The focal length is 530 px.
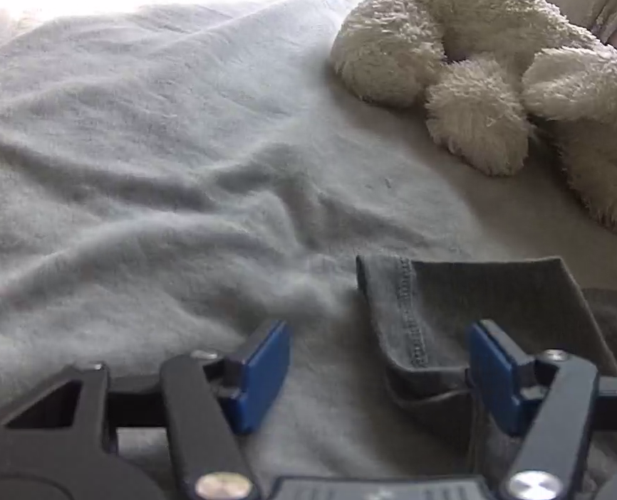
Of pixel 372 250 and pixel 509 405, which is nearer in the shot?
pixel 509 405

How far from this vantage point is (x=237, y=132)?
24.0 cm

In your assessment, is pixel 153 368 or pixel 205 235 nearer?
pixel 153 368

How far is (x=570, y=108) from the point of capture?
27.0cm

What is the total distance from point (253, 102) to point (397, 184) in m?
0.086

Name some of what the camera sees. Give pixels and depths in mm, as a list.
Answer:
- sleeve [421,318]: 184 mm
- white plush dog [521,90]: 304 mm

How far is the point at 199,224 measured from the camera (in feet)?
0.604

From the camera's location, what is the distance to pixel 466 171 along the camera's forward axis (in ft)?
0.953

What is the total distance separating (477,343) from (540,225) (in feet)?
0.559

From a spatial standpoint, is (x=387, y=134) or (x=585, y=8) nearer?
(x=387, y=134)

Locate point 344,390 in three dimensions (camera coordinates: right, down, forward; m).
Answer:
(0.010, 0.041, 0.154)

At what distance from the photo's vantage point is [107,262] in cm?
15.6

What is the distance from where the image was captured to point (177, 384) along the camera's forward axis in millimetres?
93

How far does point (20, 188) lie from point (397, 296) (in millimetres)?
139

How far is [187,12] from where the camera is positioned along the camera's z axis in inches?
13.37

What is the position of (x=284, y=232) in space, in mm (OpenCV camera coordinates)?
(-9, -7, 199)

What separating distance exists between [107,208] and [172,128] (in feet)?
0.204

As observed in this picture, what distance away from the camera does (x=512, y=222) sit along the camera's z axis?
0.263 m
